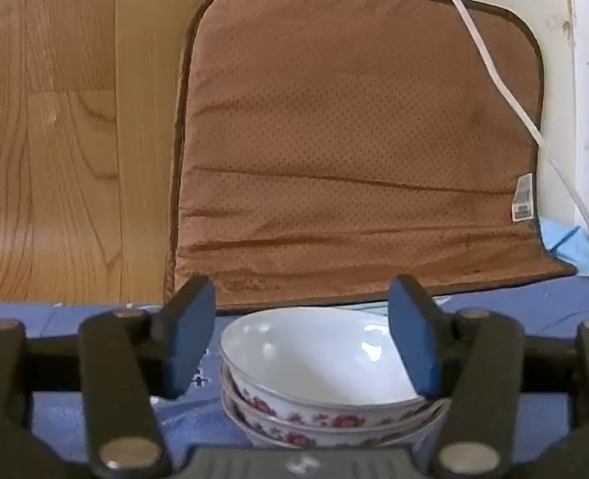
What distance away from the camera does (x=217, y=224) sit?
528 mm

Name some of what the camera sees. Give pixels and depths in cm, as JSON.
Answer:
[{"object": "brown cushion", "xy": [352, 135], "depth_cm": 53.1}]

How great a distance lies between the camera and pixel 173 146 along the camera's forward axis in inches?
20.47

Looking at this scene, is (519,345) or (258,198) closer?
(519,345)

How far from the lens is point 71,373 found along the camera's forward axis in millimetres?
84

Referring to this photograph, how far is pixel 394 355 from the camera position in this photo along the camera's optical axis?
0.776 feet

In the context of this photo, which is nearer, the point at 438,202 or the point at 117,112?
the point at 117,112

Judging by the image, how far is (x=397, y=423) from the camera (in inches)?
7.37

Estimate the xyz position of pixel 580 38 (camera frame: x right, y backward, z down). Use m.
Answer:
(0.330, -0.569, -0.220)

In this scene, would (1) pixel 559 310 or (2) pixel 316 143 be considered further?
(2) pixel 316 143

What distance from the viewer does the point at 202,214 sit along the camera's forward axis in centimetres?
52.7

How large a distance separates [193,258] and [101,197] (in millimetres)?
107

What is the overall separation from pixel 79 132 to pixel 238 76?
16.0cm

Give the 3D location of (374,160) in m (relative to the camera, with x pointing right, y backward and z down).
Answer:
(0.076, -0.540, -0.075)

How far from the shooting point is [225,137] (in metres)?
0.517

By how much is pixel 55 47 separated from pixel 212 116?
166 millimetres

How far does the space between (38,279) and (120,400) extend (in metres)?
0.484

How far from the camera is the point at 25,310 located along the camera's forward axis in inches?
16.92
